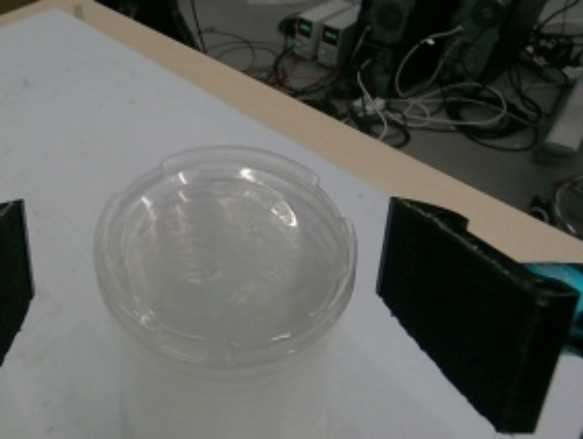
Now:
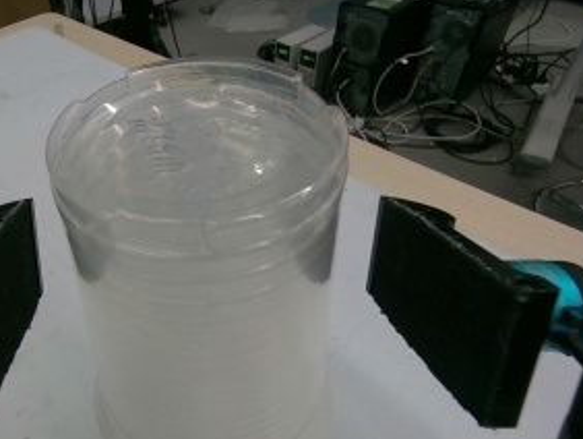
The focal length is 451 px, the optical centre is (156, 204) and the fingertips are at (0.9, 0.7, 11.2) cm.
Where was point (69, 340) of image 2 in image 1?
[90, 337]
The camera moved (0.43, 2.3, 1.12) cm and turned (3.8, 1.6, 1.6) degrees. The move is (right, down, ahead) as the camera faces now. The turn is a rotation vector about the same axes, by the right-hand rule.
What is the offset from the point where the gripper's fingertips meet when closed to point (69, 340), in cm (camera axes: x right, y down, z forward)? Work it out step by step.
Match in image 1: (90, 337)
Lens distortion: small
Without the rotation = (90, 337) rotated by (-3.8, -1.6, -1.6) degrees = (80, 373)
Parallax in y = 373 - 340 = 33 px
Pixels from centre = 373 - 204 = 169 px
Depth = (focal length × move down - pixels from centre × move ahead) / parallax = (451 × 2.3 - 169 × 1.12) / 33 = (1037.3 - 189.28) / 33 = 848.02 / 33 = 25.7 cm
Right of the camera = (x - centre x) × depth / focal length = (69 - 156) × 25.7 / 451 = -5.0 cm
Down from the camera = (y - centre y) × depth / focal length = (340 - 204) × 25.7 / 451 = 7.7 cm
From the fingertips = (right, down, depth) - fingertips = (-5.0, 7.7, 25.7) - (0.9, 0.7, 11.2) = (-5.9, 7.0, 14.5) cm
Would the fingertips close on that exact spot? no
